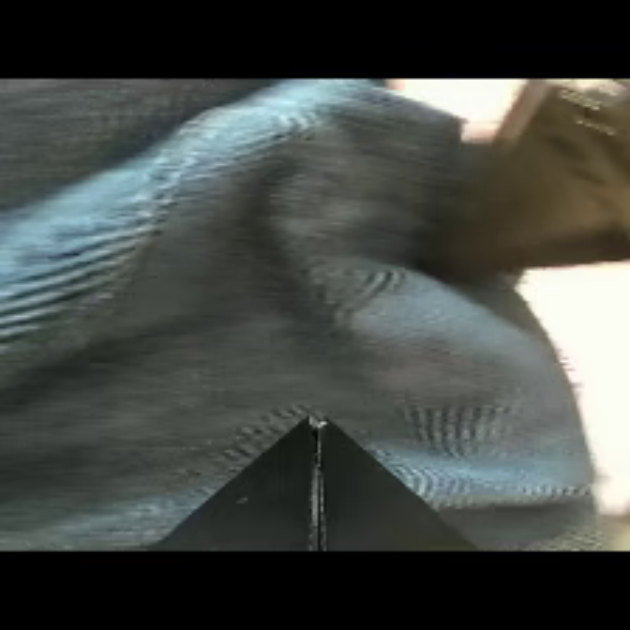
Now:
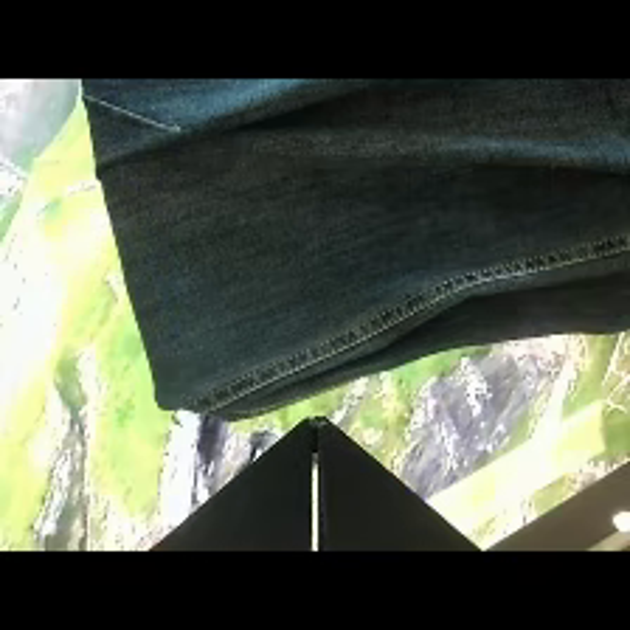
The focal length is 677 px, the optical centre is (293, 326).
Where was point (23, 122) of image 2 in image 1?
out of view
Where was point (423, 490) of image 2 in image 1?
out of view
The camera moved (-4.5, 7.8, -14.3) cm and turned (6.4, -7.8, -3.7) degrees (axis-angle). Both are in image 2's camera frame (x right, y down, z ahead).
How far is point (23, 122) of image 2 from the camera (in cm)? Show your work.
Same point in image 1: out of view, so can't triangulate
Depth ≈ 38.9 cm
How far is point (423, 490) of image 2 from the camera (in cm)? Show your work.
Same point in image 1: out of view, so can't triangulate
Depth ≈ 41.0 cm
